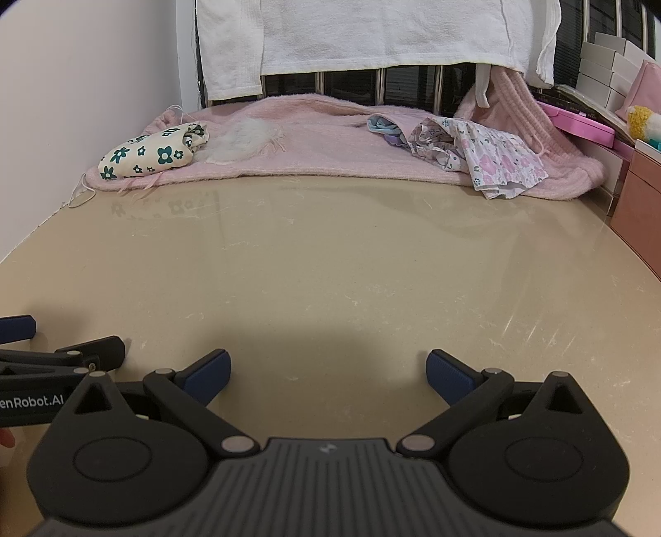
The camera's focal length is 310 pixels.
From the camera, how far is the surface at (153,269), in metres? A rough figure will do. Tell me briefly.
The surface at (153,269) has a depth from the camera of 0.23 m.
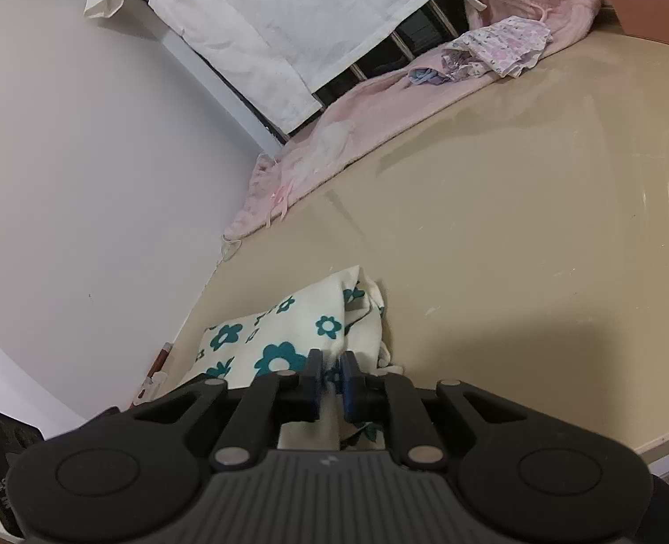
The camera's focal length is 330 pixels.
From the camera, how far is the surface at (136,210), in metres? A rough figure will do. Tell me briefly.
The surface at (136,210) has a depth from the camera of 0.57 m.
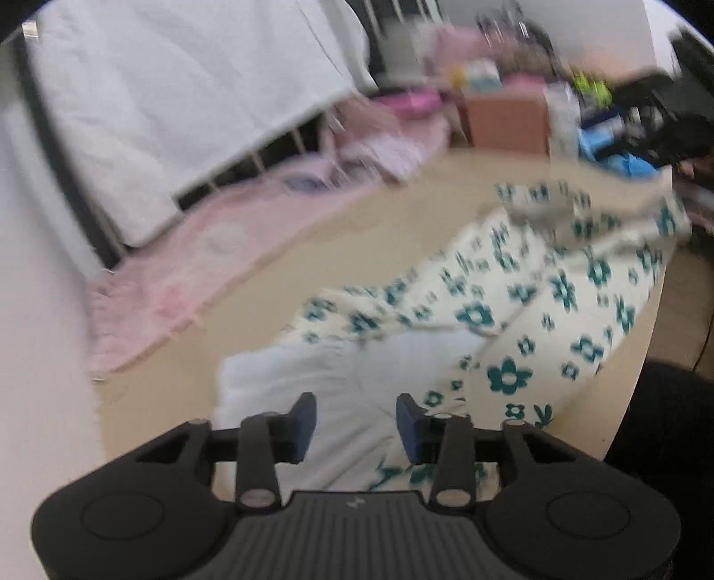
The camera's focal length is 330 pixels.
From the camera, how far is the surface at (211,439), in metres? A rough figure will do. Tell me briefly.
The surface at (211,439) has a depth from the camera of 0.08 m.
